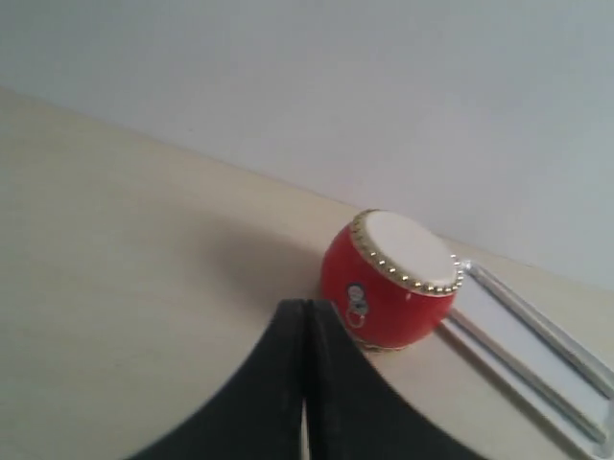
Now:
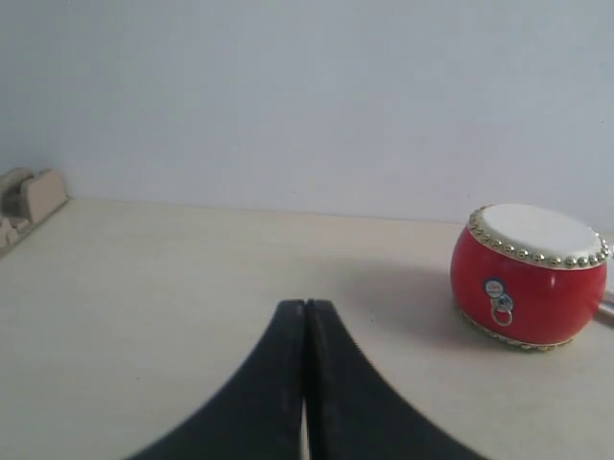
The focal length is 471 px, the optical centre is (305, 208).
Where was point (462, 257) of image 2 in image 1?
[337, 254]
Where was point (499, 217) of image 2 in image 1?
[380, 227]
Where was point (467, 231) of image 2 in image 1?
[348, 231]
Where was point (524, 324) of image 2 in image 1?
[372, 328]
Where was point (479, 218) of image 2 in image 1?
[362, 222]
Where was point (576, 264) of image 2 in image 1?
[431, 290]
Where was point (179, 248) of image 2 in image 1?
[43, 162]
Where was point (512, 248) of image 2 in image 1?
[382, 262]
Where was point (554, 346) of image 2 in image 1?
[392, 350]
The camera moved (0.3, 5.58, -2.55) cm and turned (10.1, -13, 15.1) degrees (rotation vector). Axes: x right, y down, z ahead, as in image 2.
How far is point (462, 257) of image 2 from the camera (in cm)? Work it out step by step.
Same point in image 1: (337, 254)
Lens distortion: small
With the camera's turn undone = (337, 254) rotated by (-10.1, 13, -15.1) degrees = (473, 318)
Parallax in y = 318 - 257 = 61 px
Pixels from centre = 318 - 208 = 110 px
Depth = (focal length * move down - pixels from centre * move ahead) / parallax = (471 * 5.58 - 110 * (-2.55)) / 61 = (2628.18 - (-280.5)) / 61 = 2908.68 / 61 = 47.7 cm
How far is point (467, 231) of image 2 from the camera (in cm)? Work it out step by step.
Same point in image 1: (348, 231)
Lens distortion: small
With the camera's turn undone = (348, 231) rotated by (-10.1, 13, -15.1) degrees = (478, 291)
Parallax in y = 291 - 231 = 60 px
Pixels from centre = 291 - 208 = 83 px
Depth = (focal length * move down - pixels from centre * move ahead) / parallax = (471 * 5.58 - 83 * (-2.55)) / 60 = (2628.18 - (-211.65)) / 60 = 2839.83 / 60 = 47.3 cm
